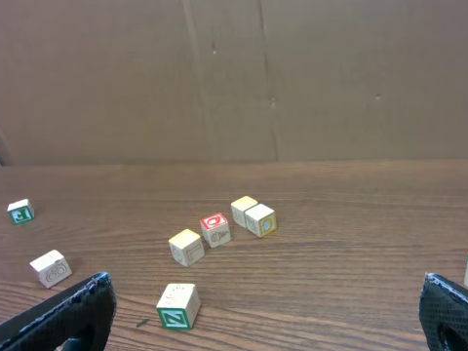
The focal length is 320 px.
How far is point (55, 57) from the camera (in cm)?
69.9
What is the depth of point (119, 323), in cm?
32.7
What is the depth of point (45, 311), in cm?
6.8
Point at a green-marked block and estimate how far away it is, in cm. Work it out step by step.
Position in the image: (177, 304)
Endpoints: (178, 284), (178, 329)
Apparent span = 329 - 284 = 45 px
Real span ≈ 4.2 cm
Distance = focal length * real span / apparent span = 320 * 4.2 / 45 = 29.9 cm
